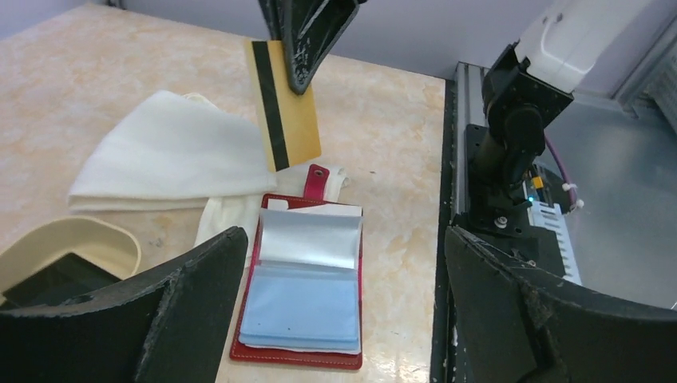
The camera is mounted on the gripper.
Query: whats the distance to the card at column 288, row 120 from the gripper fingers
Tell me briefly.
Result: Something like 0.123 m.
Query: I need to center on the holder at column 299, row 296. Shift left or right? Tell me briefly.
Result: Looks like left.
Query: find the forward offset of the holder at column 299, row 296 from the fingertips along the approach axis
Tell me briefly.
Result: Around 0.041 m forward.
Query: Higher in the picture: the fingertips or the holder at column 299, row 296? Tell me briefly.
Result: The fingertips are higher in the picture.
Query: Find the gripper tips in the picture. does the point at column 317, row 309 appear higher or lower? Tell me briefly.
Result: The point at column 317, row 309 is lower in the picture.
